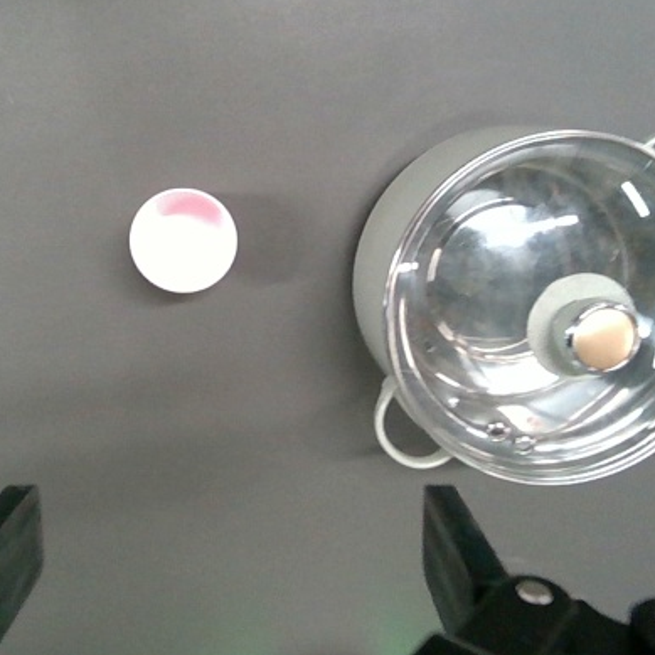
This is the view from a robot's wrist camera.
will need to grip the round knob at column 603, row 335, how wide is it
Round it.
about 4 centimeters

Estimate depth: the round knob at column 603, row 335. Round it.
about 38 centimeters

